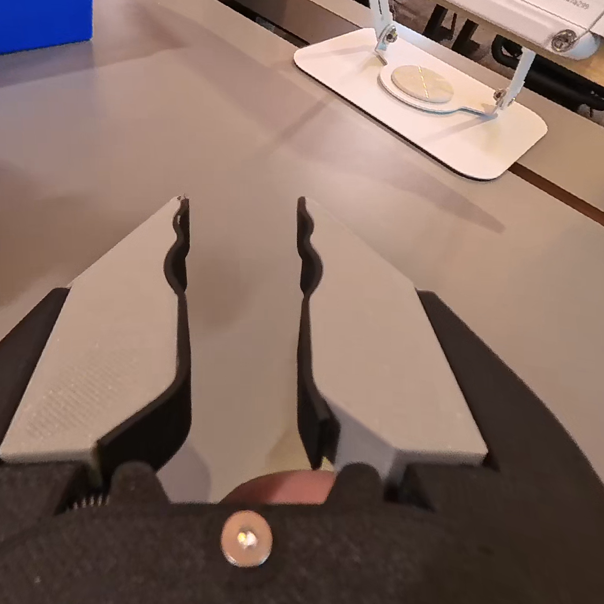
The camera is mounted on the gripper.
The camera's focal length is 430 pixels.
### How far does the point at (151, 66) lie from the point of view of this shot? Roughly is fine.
34cm.

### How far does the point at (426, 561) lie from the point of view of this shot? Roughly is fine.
6cm.

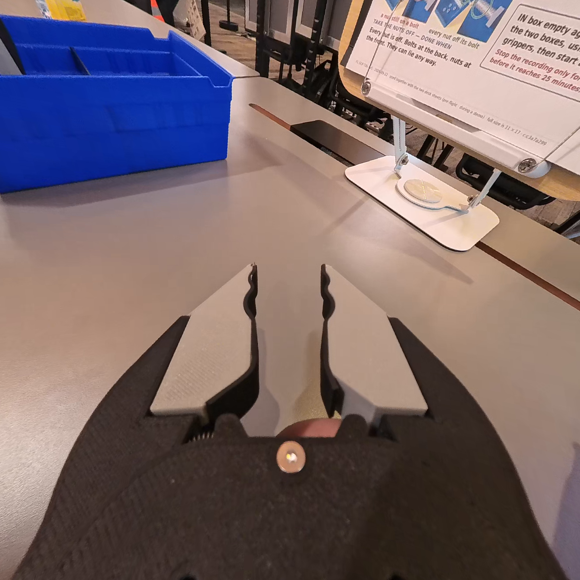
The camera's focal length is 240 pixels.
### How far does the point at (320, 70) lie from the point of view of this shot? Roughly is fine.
237cm.

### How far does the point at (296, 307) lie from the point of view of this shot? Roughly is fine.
23cm.

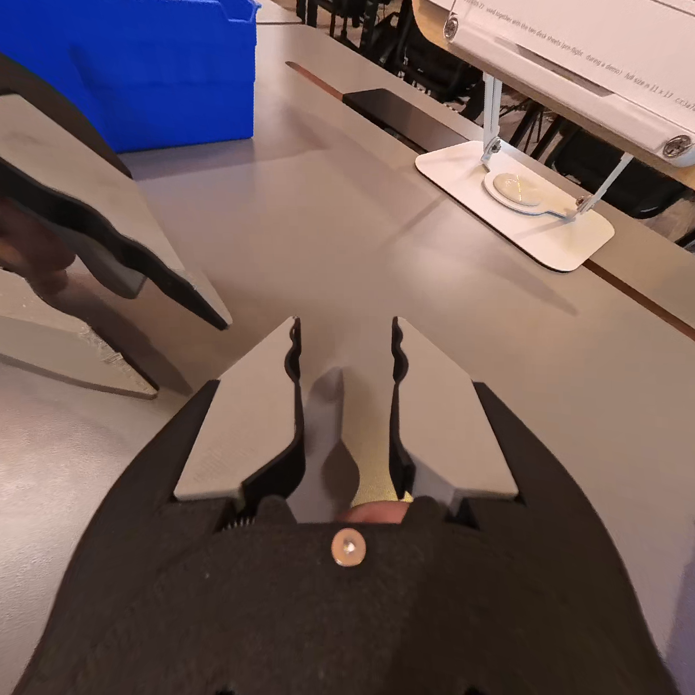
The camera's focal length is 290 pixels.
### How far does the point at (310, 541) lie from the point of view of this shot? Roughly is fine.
5cm.

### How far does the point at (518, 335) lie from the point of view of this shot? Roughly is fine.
24cm.

